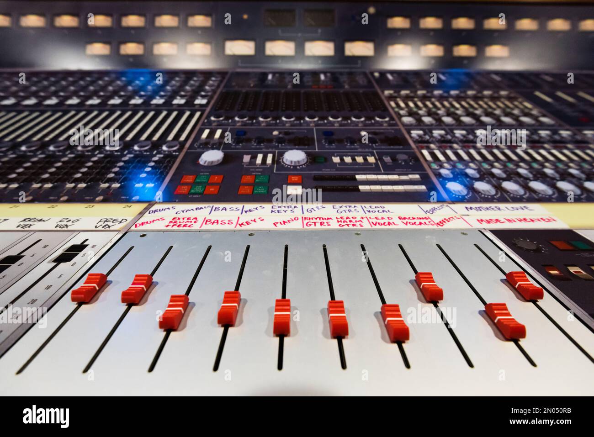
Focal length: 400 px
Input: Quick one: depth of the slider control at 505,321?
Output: 20.1 cm
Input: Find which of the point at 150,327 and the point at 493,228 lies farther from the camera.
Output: the point at 493,228
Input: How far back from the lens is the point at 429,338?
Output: 19.9 cm
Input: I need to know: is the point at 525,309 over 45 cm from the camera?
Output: no
